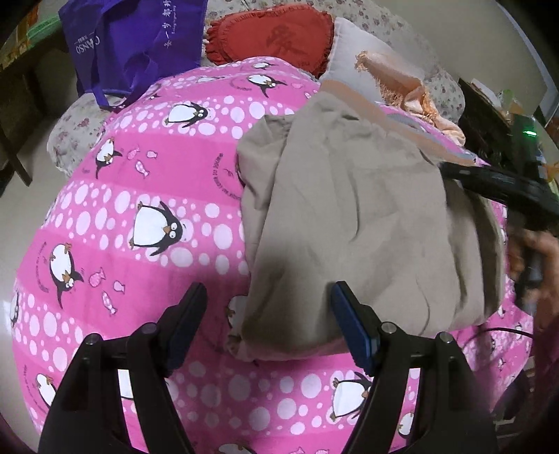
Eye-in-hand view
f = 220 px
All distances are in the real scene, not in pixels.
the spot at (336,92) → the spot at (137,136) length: 23 centimeters.
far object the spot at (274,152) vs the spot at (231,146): The spot at (231,146).
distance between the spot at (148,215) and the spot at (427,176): 28 centimeters.
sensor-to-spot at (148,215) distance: 18 centimeters.
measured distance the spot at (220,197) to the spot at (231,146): 6 centimeters.
